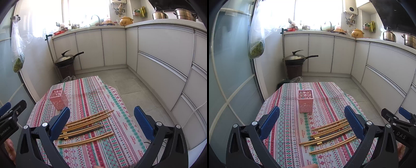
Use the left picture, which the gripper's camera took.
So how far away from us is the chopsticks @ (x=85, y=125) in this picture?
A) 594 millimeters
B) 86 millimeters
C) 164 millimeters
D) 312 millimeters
D
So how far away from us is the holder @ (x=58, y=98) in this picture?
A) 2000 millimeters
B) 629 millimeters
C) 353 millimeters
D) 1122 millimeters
C
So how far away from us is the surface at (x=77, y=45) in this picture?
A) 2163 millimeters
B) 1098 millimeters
B
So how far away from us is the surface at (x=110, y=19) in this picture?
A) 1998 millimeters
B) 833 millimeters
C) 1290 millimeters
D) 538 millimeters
C
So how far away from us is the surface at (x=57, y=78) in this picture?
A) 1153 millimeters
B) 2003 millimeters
A
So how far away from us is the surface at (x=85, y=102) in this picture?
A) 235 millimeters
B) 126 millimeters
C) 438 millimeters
C
